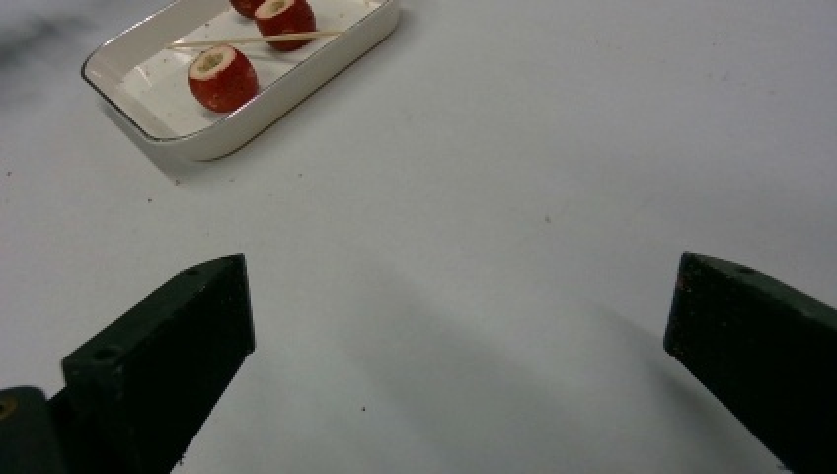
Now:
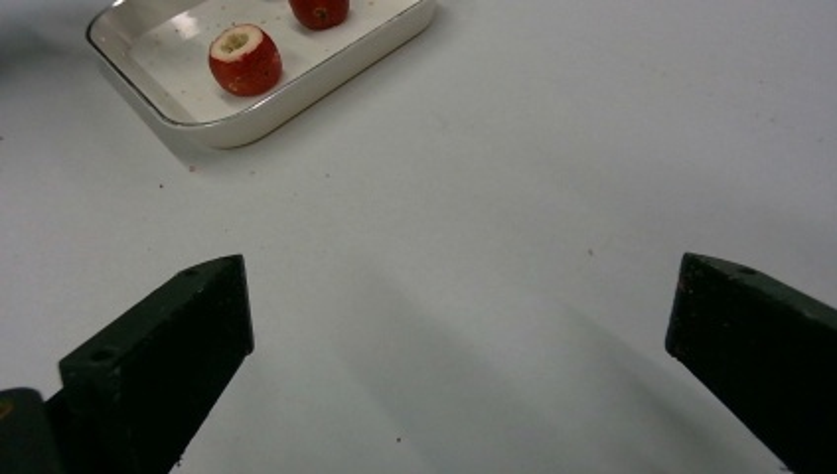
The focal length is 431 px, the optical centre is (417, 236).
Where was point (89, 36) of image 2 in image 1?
[84, 73]
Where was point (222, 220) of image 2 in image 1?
[204, 225]
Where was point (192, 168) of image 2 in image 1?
[177, 182]
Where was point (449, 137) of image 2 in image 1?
[414, 128]
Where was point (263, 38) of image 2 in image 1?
[236, 56]
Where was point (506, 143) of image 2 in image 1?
[468, 128]
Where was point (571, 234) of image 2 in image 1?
[531, 204]
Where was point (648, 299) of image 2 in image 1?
[605, 257]
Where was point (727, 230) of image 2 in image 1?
[682, 186]
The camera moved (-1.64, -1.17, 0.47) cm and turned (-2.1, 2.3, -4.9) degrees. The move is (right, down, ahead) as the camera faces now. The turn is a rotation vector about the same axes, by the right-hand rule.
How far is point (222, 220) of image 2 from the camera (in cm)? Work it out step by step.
In image 1: (204, 225)
Lens distortion: small
Corrected for the turn = (204, 225) rotated by (2.1, -2.3, 4.9) degrees = (184, 189)
Parallax in x = 184 - 222 = -38 px
Pixels from centre = 184 - 417 = -233 px
Depth = (focal length × move right - pixels from centre × move ahead) / parallax = (431 × (-1.64) - (-233) × 0.47) / (-38) = (-706.84 - (-109.51)) / (-38) = -597.33 / (-38) = 15.7 cm
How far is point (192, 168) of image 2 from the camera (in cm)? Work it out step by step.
In image 1: (177, 182)
Lens distortion: small
Corrected for the turn = (177, 182) rotated by (2.1, -2.3, 4.9) degrees = (159, 143)
Parallax in x = 159 - 192 = -33 px
Pixels from centre = 159 - 417 = -258 px
Depth = (focal length × move right - pixels from centre × move ahead) / parallax = (431 × (-1.64) - (-258) × 0.47) / (-33) = (-706.84 - (-121.26)) / (-33) = -585.58 / (-33) = 17.7 cm
